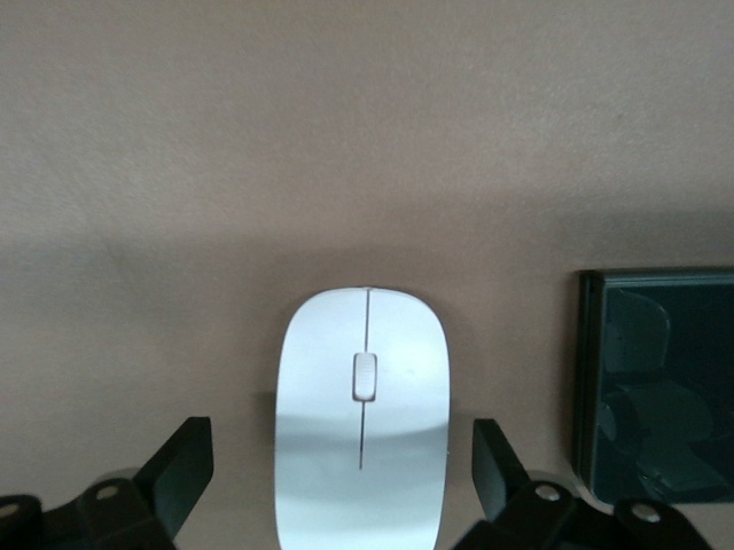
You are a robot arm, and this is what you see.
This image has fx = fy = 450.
In the end effector's own frame, reaching the mouse takes a move of 0.8 centimeters to the right, 2.6 centimeters up and 2.0 centimeters back.
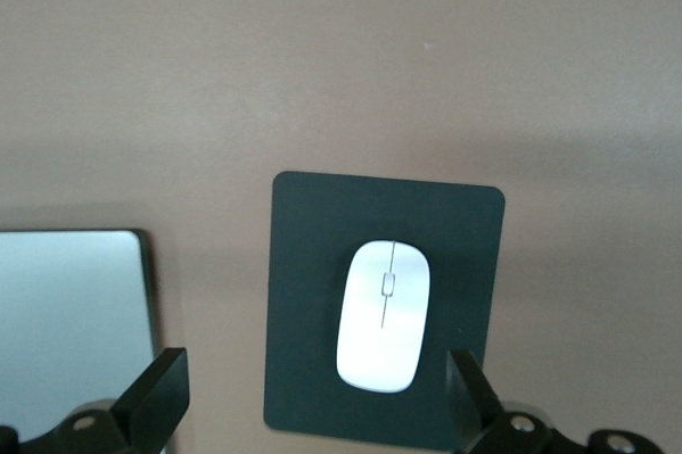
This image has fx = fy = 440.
In the end effector's own frame, reaching the mouse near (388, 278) takes a move of 4.0 centimeters to the right, 0.2 centimeters up and 13.6 centimeters forward.
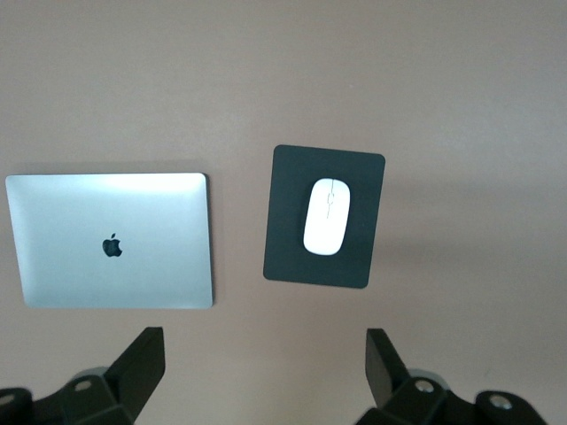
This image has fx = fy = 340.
In the end effector's own frame, reaching the white mouse takes a move of 7.2 centimeters to the right, 5.2 centimeters up and 33.4 centimeters forward.
